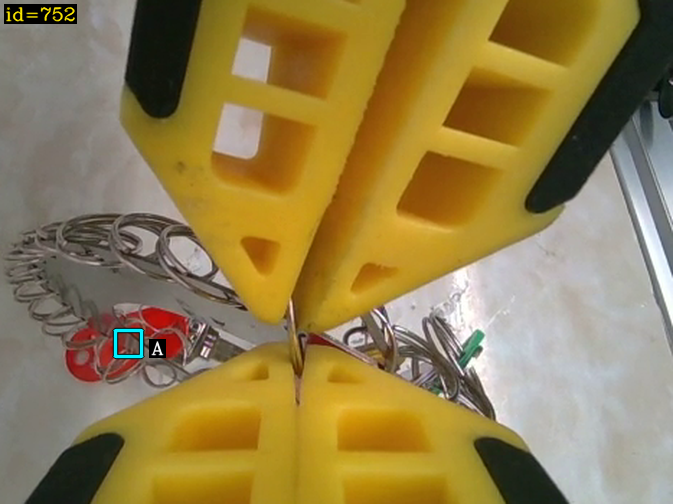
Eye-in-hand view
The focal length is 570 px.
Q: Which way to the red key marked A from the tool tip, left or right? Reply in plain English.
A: Left, judging by the image.
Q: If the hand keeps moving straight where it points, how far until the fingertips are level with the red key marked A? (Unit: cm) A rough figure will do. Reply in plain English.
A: 10 centimetres ahead.
